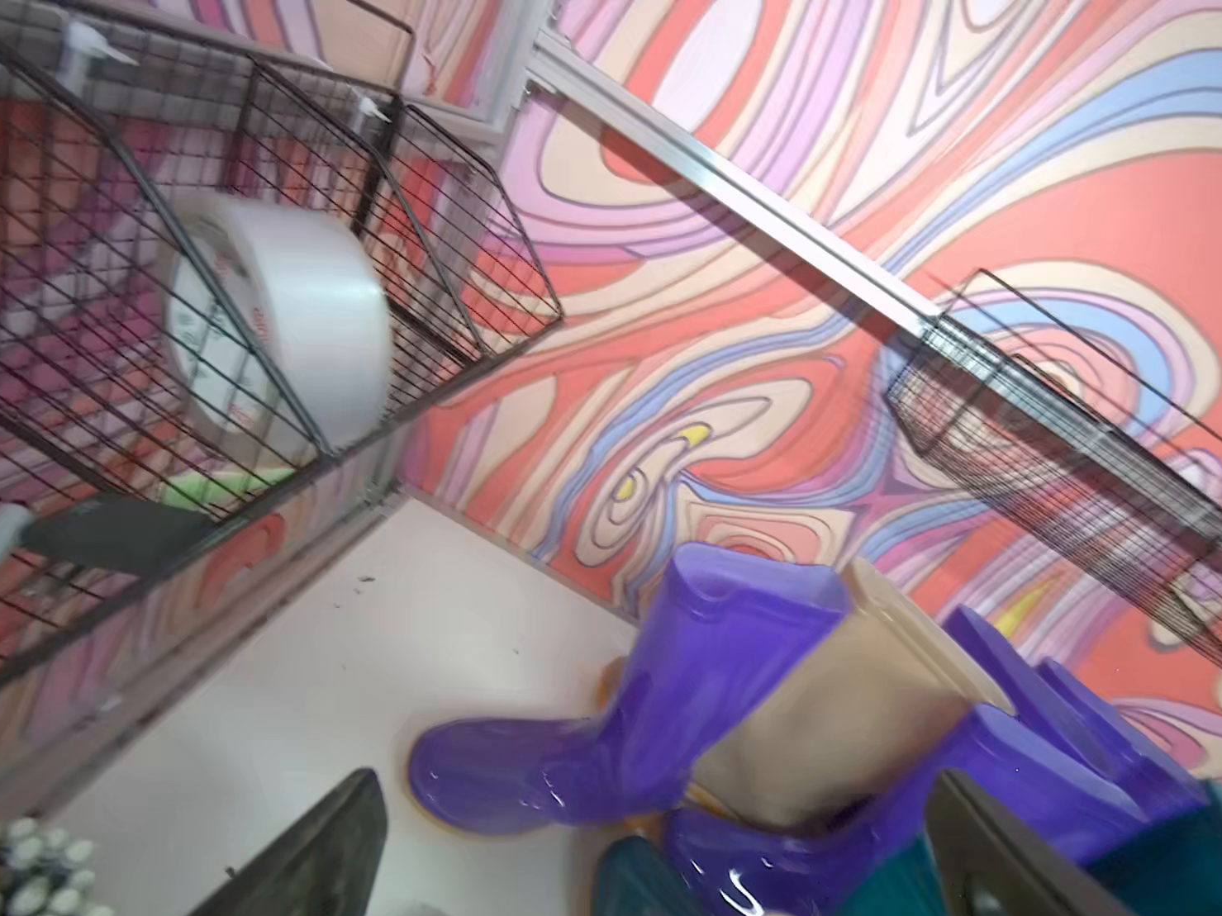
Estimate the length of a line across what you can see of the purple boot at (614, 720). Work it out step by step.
Real size ~ 32.0 cm
Edge pixels: (466, 829), (825, 567)
Size in pixels = sqrt((825 - 466)**2 + (829 - 567)**2) = 444 px
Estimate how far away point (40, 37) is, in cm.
18.5
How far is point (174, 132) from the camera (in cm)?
24.7
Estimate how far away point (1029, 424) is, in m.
0.572
